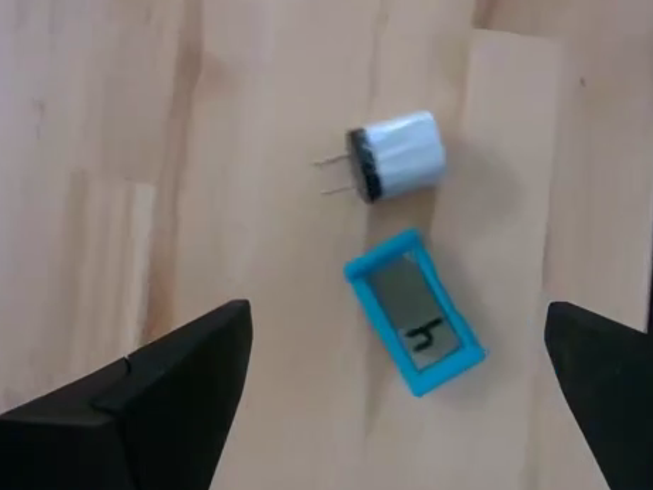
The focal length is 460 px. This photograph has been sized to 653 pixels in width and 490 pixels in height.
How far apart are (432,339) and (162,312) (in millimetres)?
118

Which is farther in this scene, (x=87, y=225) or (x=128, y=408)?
(x=87, y=225)

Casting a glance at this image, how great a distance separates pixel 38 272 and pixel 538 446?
0.236 metres

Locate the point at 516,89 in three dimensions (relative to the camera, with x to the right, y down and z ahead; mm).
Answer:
(88, -72, 206)

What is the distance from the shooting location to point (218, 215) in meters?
0.207

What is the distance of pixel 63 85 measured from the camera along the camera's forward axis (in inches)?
8.28

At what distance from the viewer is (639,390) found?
71 mm

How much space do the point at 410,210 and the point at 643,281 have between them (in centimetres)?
11.4

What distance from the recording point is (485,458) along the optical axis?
0.200m

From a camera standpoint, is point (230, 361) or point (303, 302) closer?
point (230, 361)

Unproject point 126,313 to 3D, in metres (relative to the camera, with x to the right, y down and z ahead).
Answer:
(-0.087, 0.030, 0.206)

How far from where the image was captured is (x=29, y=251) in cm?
20.8

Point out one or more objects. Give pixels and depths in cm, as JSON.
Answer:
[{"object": "teal block", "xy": [415, 313], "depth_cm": 19.1}]

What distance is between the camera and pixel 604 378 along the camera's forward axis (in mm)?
80

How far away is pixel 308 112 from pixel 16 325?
6.23 inches

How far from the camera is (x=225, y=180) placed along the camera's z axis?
0.207 metres

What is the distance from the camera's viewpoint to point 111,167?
0.684 feet

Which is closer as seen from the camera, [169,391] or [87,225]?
[169,391]
